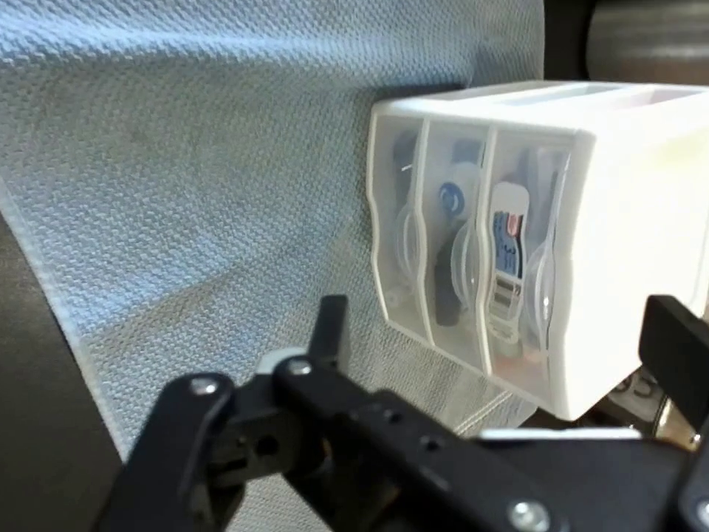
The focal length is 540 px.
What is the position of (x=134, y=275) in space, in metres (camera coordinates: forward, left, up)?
(0.310, 0.121, -0.005)

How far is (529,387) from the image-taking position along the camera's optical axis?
1.078 ft

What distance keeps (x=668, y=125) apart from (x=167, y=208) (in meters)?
0.284

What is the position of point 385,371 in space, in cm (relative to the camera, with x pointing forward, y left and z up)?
(45.3, -2.6, -8.8)

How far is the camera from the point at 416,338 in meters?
0.414

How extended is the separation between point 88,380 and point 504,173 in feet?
0.838

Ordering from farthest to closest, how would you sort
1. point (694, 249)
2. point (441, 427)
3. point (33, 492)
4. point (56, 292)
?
point (694, 249)
point (33, 492)
point (56, 292)
point (441, 427)

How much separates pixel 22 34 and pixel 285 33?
0.427ft

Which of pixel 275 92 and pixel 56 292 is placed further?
pixel 275 92

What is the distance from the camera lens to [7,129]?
10.13 inches

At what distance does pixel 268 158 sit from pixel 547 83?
0.249 m

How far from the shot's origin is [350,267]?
0.400 metres

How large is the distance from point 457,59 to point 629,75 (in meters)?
0.196

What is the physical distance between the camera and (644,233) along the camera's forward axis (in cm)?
31.3

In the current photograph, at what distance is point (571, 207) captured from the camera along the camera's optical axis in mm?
261

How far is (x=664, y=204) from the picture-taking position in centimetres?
31.9

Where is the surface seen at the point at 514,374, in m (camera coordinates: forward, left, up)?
(0.335, -0.101, -0.069)

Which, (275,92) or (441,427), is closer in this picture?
(441,427)

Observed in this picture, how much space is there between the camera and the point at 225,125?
31.9 centimetres

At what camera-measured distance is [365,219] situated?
0.398 meters

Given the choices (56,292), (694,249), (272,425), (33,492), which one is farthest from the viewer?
(694,249)

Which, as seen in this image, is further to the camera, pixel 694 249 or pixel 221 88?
pixel 694 249

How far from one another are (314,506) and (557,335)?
21.6 cm
